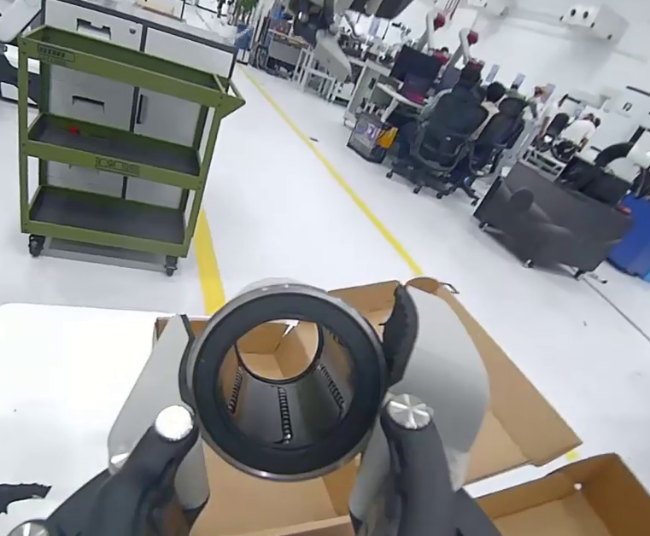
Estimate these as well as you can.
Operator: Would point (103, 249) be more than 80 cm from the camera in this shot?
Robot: yes
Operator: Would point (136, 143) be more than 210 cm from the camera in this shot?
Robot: no
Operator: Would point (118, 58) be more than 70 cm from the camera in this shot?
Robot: yes
